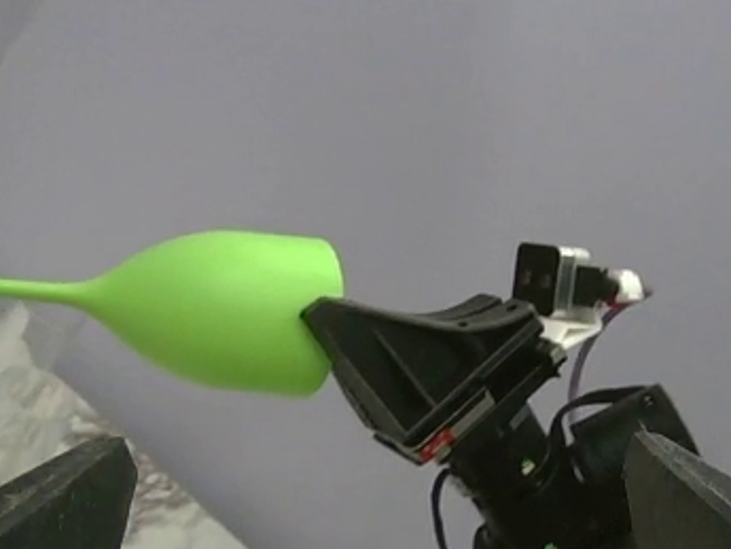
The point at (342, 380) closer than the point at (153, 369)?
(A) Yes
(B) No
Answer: (A)
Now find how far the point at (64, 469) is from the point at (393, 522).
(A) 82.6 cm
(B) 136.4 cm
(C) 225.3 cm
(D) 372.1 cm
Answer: (A)
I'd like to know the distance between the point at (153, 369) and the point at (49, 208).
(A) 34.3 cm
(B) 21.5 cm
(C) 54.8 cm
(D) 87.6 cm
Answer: (B)
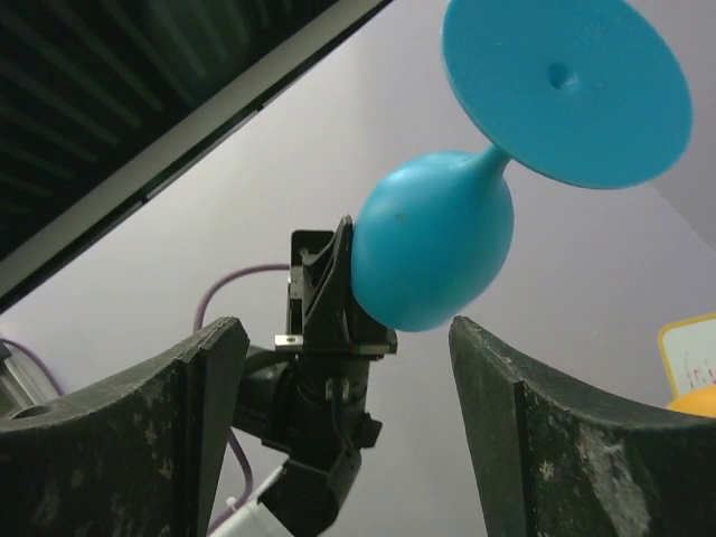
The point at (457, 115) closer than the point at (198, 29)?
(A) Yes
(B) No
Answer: (A)
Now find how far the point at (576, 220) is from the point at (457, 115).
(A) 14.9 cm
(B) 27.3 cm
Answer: (B)
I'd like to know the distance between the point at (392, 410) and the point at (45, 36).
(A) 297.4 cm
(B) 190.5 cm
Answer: (B)
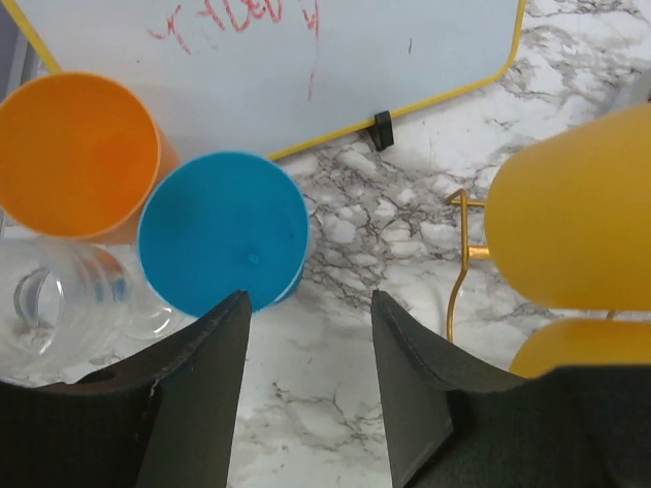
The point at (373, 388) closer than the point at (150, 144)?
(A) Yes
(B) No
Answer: (B)
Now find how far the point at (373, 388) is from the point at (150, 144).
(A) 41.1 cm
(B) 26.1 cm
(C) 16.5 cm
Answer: (B)
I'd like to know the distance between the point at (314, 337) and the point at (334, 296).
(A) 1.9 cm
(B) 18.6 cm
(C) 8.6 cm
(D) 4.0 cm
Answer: (D)
